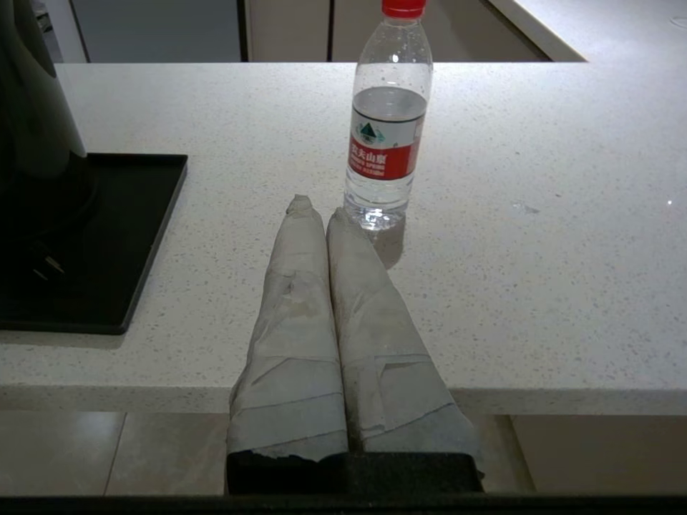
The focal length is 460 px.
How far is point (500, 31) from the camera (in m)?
1.037
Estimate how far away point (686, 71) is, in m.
0.684
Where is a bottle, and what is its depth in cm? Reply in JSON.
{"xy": [392, 84], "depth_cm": 35.1}
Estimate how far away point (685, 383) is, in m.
0.327
